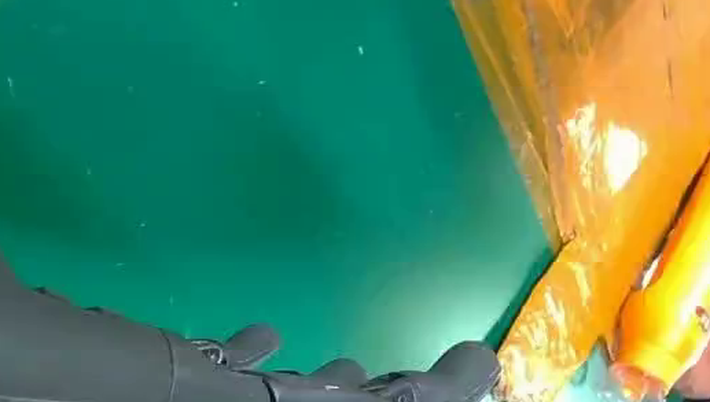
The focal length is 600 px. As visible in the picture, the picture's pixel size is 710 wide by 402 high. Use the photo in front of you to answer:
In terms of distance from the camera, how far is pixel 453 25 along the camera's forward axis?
1.078ft

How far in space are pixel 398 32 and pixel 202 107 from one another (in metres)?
0.115

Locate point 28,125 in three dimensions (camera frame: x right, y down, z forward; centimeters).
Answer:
(-10.9, -2.5, 19.8)

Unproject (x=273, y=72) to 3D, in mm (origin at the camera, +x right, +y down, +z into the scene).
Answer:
(-35, -55, 258)

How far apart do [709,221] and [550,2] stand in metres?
0.303

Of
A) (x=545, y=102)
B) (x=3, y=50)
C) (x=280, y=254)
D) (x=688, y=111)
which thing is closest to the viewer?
(x=3, y=50)

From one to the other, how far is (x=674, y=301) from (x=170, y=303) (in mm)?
453

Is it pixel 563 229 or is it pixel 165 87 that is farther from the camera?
pixel 563 229

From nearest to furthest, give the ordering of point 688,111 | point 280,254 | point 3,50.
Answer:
point 3,50 < point 280,254 < point 688,111

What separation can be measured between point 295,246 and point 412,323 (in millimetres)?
113

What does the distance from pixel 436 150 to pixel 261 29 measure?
13.3 centimetres

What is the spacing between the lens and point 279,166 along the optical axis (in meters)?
0.270

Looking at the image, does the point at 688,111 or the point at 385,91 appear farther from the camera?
the point at 688,111

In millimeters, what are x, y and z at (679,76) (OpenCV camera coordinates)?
(293, -113, 538)

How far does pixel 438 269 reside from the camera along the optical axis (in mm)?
368

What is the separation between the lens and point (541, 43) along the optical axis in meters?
0.376

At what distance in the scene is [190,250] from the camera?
24.9cm

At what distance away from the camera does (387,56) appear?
0.987 ft

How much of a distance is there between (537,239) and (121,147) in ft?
1.042

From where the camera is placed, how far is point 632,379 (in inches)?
20.99

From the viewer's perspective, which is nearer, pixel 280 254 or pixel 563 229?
pixel 280 254

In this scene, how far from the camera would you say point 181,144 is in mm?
237

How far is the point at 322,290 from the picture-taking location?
1.001 feet
